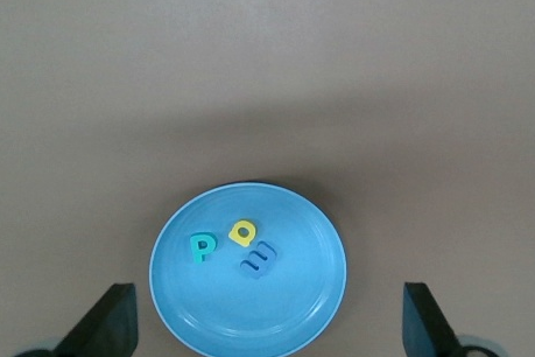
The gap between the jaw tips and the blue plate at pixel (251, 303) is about 13.5 in.
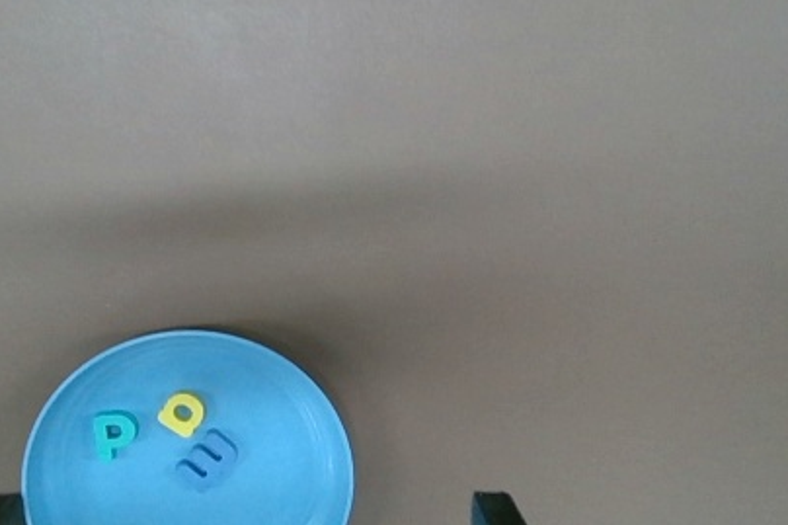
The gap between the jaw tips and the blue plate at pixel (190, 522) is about 13.5 in.
